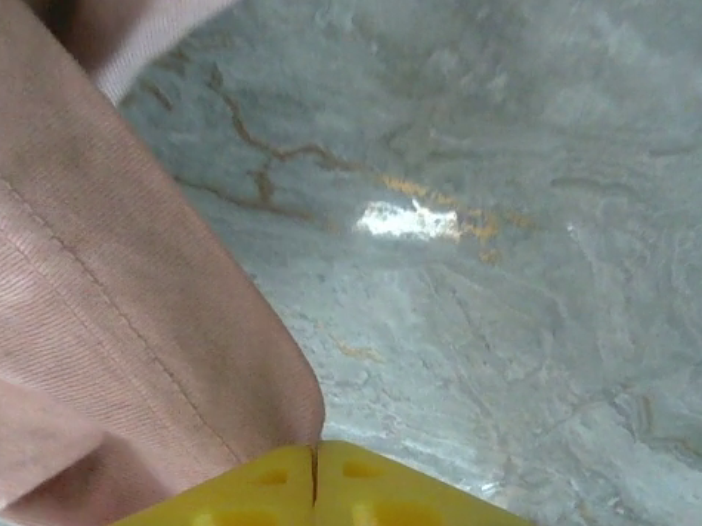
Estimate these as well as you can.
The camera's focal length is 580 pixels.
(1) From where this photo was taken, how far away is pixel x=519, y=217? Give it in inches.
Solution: Roughly 5.1 in.
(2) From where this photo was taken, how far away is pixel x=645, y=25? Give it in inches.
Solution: Roughly 4.2 in.
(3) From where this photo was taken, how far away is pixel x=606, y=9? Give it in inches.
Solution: Roughly 4.1 in.
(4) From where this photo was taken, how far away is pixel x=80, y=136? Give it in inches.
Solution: Roughly 3.4 in.
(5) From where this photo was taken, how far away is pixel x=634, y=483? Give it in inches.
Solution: Roughly 6.9 in.
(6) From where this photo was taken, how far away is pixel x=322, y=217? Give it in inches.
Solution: Roughly 5.3 in.
